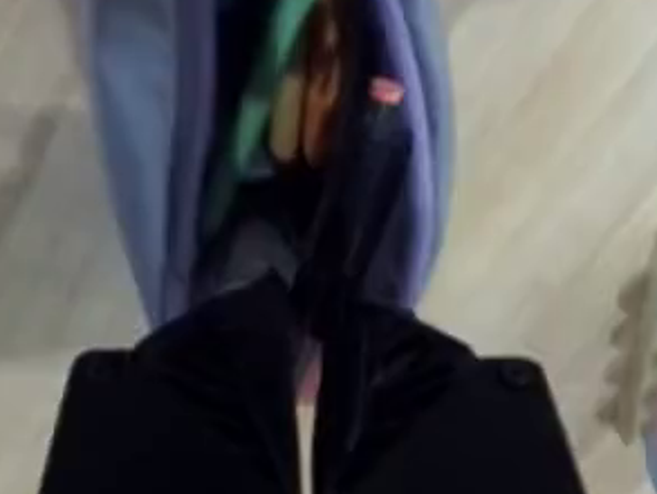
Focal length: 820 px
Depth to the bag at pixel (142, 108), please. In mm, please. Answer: Approximately 203 mm
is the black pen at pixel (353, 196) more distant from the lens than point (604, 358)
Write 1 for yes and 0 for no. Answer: 0
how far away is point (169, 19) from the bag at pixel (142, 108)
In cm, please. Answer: Approximately 2.3 cm
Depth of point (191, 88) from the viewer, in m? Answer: Approximately 0.198 m
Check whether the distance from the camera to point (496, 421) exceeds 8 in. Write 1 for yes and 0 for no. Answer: 0
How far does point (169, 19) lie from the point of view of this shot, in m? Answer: Approximately 0.196 m
